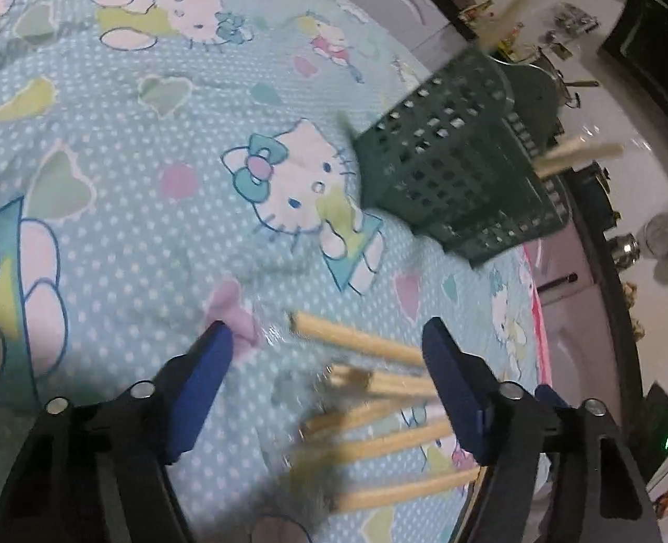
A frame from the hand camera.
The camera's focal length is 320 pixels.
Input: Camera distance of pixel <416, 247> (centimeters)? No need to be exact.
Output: 24 cm.
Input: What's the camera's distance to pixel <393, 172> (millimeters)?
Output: 197 mm.
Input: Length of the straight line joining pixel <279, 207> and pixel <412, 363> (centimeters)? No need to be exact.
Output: 12 cm.
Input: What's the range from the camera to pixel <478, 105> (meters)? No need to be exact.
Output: 0.15 m.
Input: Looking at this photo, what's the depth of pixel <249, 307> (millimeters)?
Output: 126 mm.
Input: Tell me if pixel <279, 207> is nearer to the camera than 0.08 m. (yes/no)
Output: No.
